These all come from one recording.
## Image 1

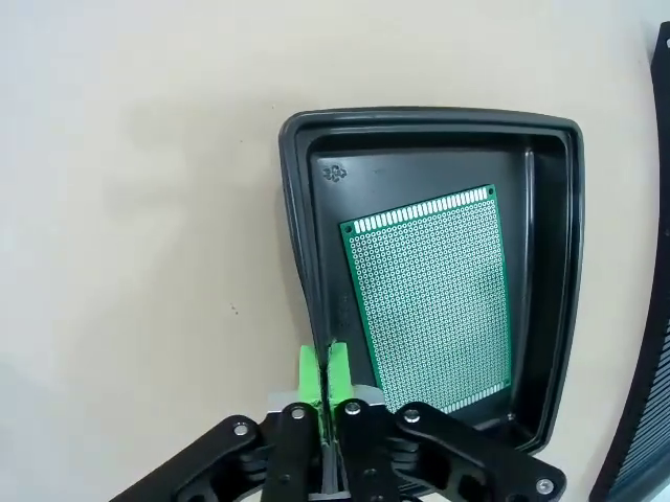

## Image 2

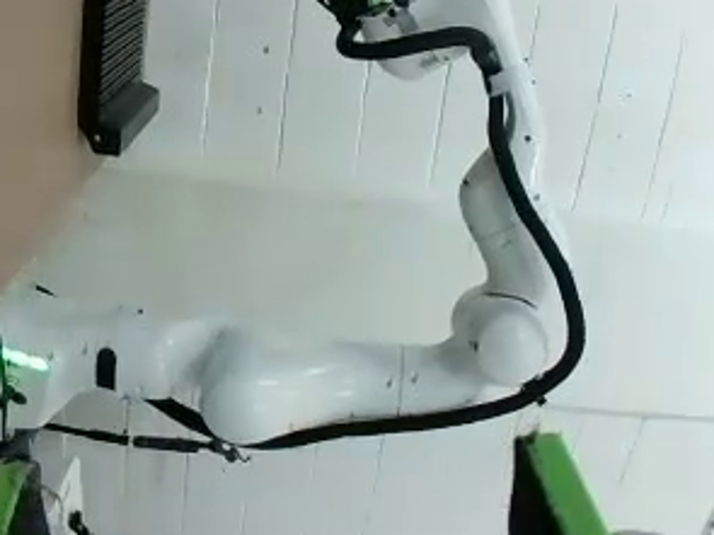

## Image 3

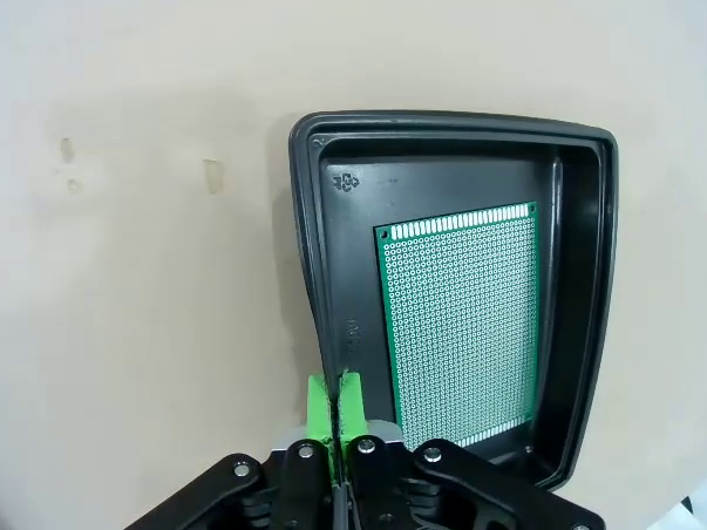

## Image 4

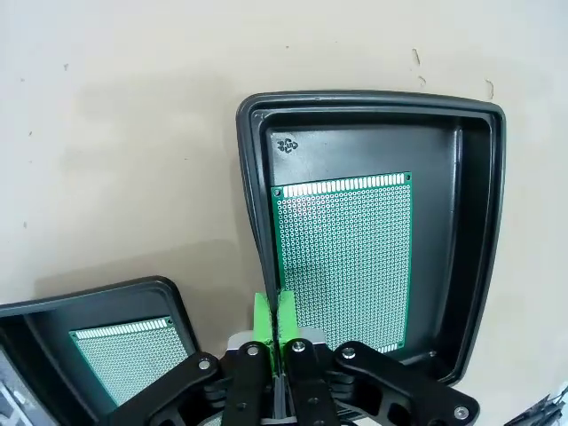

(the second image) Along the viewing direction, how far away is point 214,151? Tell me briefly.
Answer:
I'd say 211.1 cm.
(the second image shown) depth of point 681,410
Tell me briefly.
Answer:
It's roughly 241.6 cm from the lens.
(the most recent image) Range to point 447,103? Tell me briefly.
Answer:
Its depth is about 13.1 cm.
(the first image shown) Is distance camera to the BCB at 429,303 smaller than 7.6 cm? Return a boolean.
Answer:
false
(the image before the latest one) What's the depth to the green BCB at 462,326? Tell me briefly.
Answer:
Roughly 16.7 cm from the viewpoint.
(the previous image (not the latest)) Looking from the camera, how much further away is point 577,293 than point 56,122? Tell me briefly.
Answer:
Roughly 4.4 cm farther from the camera.
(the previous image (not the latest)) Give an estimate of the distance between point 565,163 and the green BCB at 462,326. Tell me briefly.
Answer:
They're about 8.2 cm apart.
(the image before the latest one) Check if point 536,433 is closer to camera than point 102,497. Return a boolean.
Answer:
false
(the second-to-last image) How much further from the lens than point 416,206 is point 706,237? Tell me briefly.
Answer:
by 8.4 cm
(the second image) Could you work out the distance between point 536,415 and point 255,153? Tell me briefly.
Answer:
Roughly 109.6 cm.
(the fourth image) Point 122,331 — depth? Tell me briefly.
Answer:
16.9 cm or so.
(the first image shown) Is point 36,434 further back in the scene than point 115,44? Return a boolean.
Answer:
true
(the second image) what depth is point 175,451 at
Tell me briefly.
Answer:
The camera is 244.2 cm from point 175,451.
